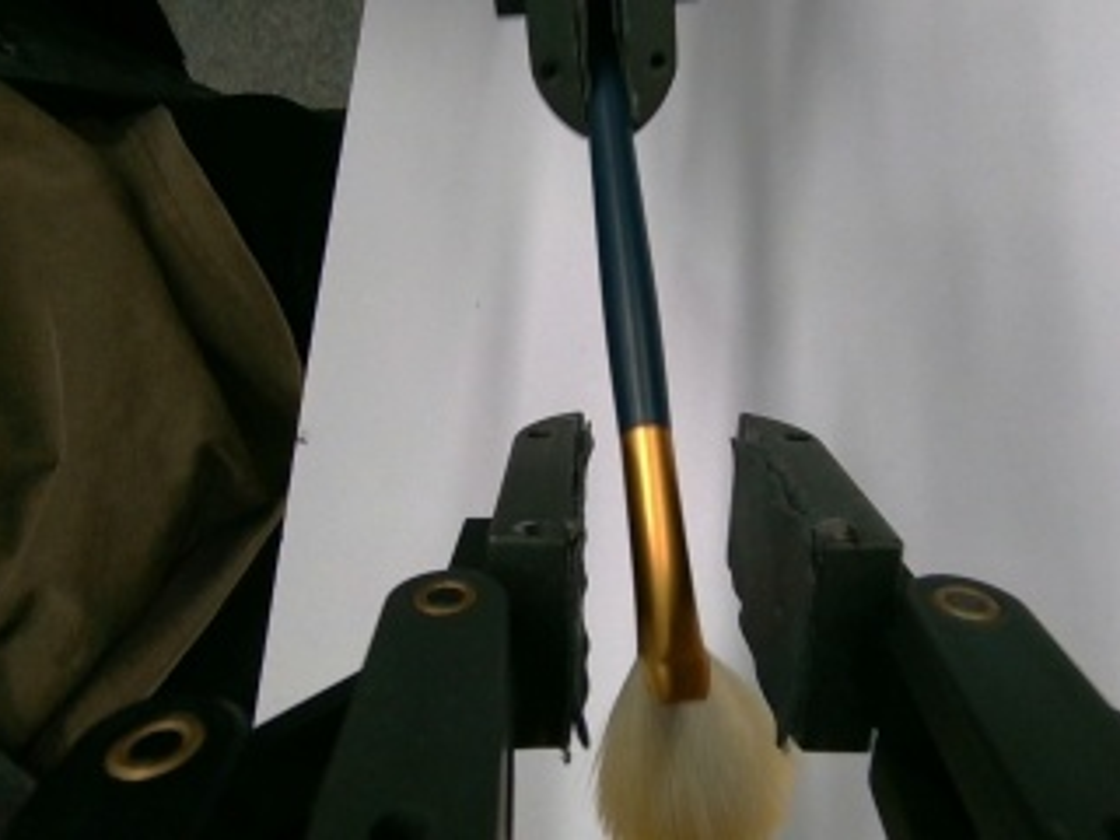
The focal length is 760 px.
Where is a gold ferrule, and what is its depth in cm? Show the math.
Location: (670, 638)
Edges: (634, 428), (681, 701)
Size in pixels = √((681 − 634)² + (701 − 428)²) = 277 px
Physical size ≈ 3.1 cm
Distance from the camera = focal length × physical size ÷ size in pixels = 760 × 3.1 ÷ 277 = 8.5 cm
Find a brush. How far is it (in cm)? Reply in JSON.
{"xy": [694, 771], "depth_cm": 8.3}
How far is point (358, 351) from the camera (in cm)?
20.8
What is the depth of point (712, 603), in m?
0.184
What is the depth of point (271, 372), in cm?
30.6
